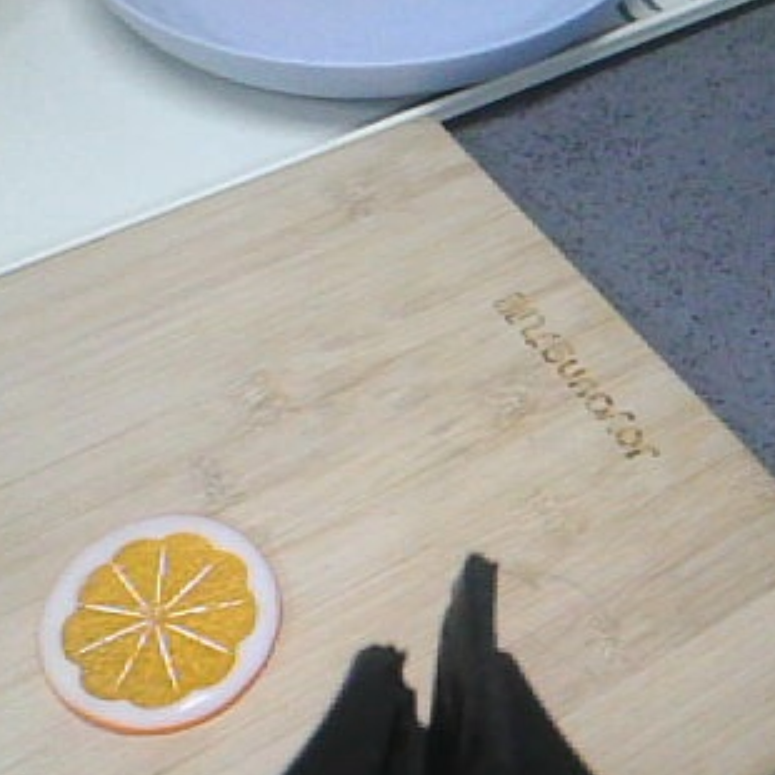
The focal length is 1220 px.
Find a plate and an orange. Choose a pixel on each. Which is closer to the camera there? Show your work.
Plate: at (431, 3), depth ≈ 47.8 cm
Orange: at (158, 628), depth ≈ 29.8 cm
Compare the depths: 29.8 < 47.8
Closer to the camera: orange
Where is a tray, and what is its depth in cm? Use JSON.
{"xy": [41, 128], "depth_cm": 43.5}
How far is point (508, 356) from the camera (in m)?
0.355
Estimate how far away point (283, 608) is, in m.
0.306
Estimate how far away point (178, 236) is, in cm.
38.5
